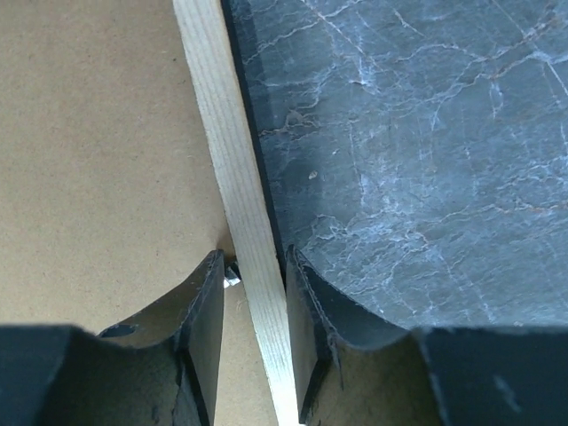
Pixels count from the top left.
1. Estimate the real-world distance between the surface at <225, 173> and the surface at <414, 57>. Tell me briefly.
The direct distance between the surface at <225, 173> and the surface at <414, 57> works out to 7.7cm.
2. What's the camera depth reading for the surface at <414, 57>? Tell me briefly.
The distance from the camera to the surface at <414, 57> is 13.5cm.
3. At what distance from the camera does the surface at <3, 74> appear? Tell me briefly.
The surface at <3, 74> has a depth from the camera of 13.3cm.
